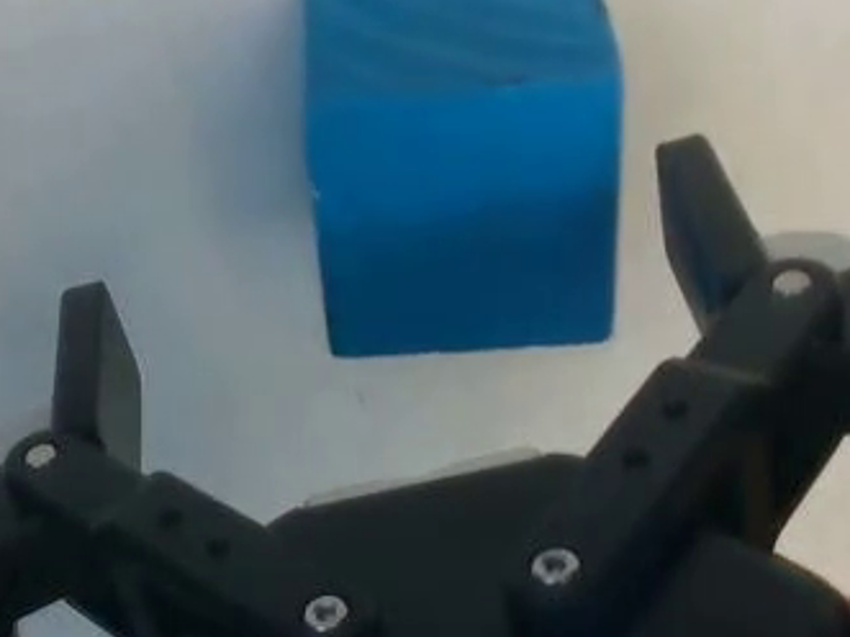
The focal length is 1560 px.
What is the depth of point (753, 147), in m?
0.294
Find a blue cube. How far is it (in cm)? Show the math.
Position in the image: (463, 150)
Edges: (307, 162), (620, 142)
Apparent span = sqrt((620 - 307)**2 + (162 - 142)**2) = 314 px
True span ~ 4.8 cm
Distance from the camera = focal length * true span / apparent span = 1560 * 4.8 / 314 = 23.8 cm
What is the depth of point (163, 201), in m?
0.310
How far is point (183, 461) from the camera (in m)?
0.353
